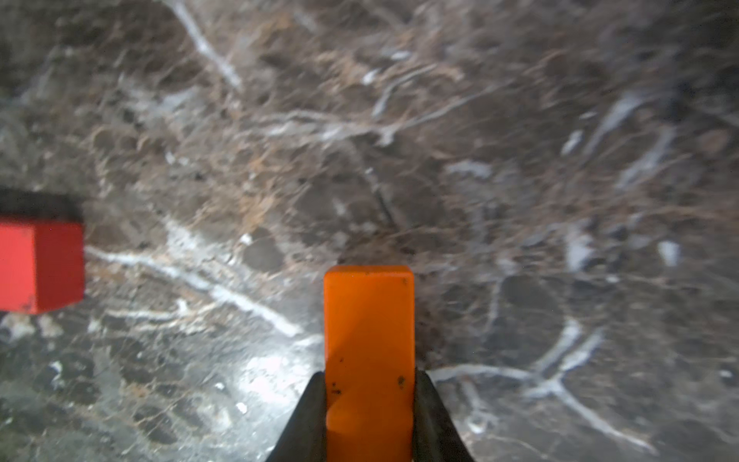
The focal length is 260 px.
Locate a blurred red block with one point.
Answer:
[39, 266]

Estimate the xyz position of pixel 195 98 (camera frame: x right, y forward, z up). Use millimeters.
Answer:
(-63, 95, 48)

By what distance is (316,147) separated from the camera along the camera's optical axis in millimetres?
94

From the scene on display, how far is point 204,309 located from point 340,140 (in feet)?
0.27

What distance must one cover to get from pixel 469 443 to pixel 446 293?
0.06m

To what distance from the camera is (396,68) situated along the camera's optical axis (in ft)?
0.29

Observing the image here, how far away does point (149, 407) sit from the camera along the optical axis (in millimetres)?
108

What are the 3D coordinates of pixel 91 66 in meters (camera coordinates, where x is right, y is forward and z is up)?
(-0.102, 0.096, 0.059)

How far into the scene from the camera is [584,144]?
88 mm

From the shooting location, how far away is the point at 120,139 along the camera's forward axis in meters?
0.10

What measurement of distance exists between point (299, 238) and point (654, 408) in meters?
0.14

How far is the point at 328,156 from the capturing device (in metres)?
0.09

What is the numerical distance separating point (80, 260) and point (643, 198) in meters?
0.21

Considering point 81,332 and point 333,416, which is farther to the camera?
point 81,332

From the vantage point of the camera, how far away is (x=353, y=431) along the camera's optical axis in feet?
0.27

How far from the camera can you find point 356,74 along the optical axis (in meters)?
0.09

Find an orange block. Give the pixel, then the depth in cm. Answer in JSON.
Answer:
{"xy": [368, 320], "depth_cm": 8.0}
